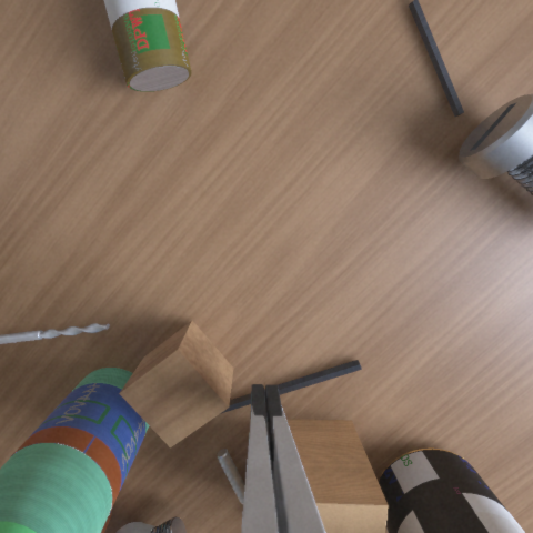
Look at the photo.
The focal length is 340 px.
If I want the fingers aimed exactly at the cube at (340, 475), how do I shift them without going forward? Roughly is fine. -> right by 32 mm / down by 34 mm
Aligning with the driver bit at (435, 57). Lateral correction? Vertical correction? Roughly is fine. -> right by 69 mm / up by 134 mm
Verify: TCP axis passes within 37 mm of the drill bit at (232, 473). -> no
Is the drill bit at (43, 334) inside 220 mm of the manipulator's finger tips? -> yes
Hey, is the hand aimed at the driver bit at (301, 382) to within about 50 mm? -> yes
